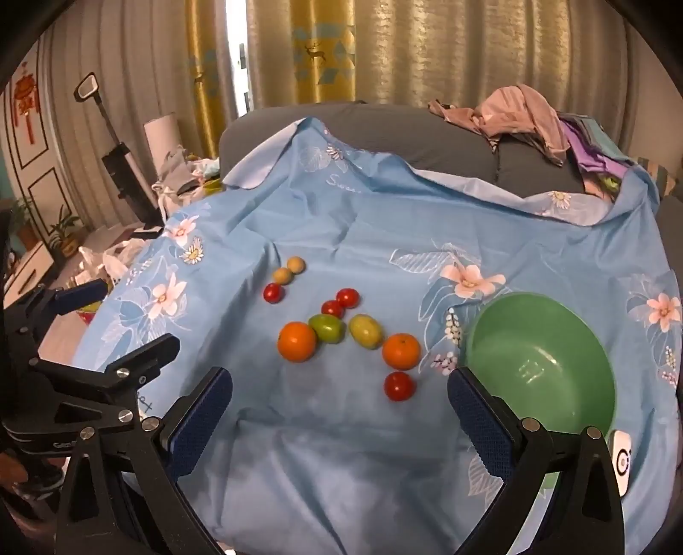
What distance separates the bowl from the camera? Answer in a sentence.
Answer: From where the picture was taken, the bowl is about 258 millimetres away.
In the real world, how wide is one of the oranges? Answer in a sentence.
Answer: The physical width of one of the oranges comes out to 44 millimetres.
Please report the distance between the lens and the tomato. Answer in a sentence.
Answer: The z-distance from the camera to the tomato is 248 millimetres.
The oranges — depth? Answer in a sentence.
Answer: The image puts the oranges at a depth of 276 millimetres.
